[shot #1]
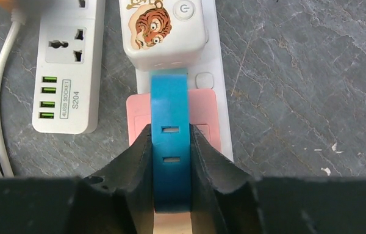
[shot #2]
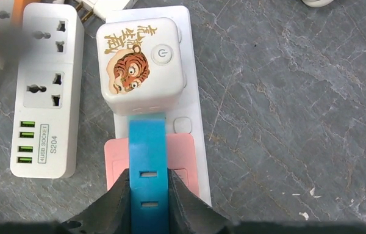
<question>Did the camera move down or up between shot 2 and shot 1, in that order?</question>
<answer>down</answer>
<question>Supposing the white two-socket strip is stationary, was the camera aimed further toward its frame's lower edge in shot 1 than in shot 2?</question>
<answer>yes</answer>
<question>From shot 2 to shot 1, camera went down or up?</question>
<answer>down</answer>
